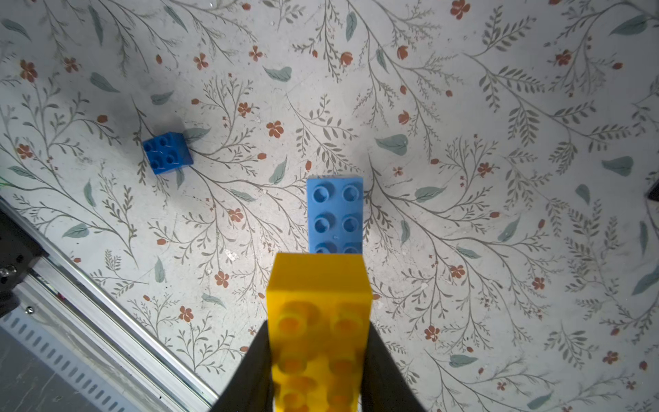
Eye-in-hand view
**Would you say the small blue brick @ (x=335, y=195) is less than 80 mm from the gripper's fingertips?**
Yep.

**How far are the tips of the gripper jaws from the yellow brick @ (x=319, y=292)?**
3.4 cm.

